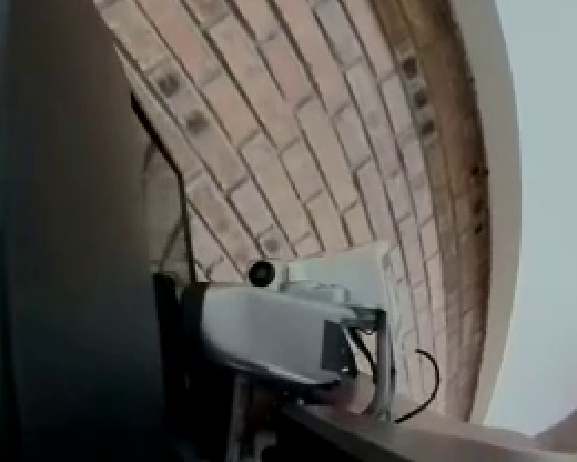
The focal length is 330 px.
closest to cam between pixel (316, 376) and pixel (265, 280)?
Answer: That would be pixel (316, 376).
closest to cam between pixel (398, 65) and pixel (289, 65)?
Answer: That would be pixel (289, 65).
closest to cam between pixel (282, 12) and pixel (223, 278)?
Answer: That would be pixel (282, 12).
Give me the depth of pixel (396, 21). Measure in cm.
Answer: Pixel (396, 21) sits about 61.2 centimeters away.
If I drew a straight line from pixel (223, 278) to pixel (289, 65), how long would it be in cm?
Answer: They're about 42.2 centimeters apart.
